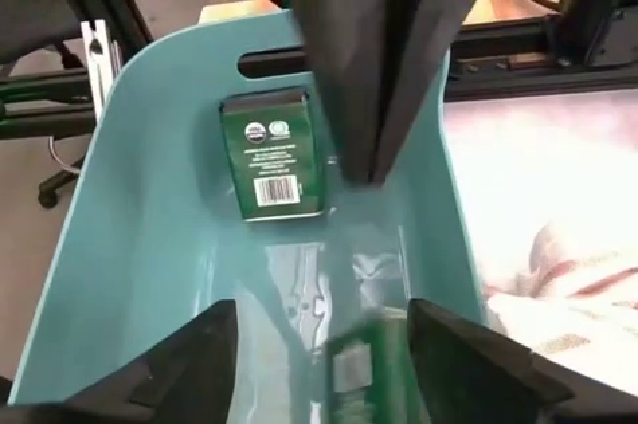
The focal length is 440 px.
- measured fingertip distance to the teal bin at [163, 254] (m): 0.217
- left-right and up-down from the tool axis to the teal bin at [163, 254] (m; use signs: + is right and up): -0.096, -0.059
